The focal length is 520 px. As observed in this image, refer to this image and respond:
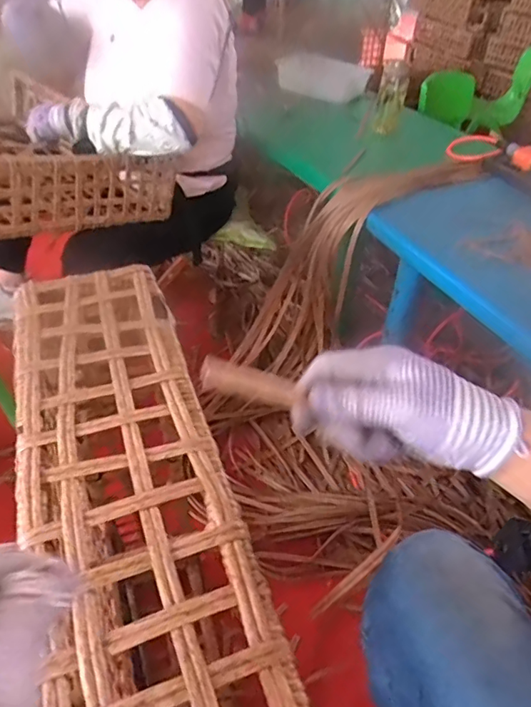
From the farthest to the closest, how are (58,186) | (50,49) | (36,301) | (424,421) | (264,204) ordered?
(264,204), (50,49), (58,186), (36,301), (424,421)

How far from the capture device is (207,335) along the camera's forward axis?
148.9cm

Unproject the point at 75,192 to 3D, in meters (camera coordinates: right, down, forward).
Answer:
(-0.340, -0.288, 0.933)

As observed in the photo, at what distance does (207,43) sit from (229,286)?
79.0 cm

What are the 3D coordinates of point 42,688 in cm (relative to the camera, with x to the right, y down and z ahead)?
(-10.8, 16.3, 25.3)

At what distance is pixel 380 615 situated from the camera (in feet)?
1.542

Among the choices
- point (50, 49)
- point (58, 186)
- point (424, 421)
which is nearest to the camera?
point (424, 421)

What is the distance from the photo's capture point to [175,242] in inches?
48.33

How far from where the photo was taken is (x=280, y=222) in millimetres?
1954

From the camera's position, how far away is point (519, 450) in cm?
31.8

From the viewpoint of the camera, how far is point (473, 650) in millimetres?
406

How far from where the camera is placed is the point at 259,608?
283 mm

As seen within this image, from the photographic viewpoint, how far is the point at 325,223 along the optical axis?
1.162 meters

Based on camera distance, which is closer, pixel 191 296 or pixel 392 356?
pixel 392 356

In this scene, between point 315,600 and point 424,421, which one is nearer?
point 424,421

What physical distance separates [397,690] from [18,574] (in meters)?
0.367

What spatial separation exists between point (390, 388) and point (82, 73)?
1174mm

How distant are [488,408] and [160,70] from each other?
1.061m

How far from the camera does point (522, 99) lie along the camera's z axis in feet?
7.890

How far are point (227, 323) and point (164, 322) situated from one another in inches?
42.13

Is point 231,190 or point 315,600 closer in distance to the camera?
point 315,600

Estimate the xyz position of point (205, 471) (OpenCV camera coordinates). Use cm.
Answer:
(-4.0, 7.9, 35.0)

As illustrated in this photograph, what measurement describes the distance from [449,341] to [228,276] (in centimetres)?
74.9
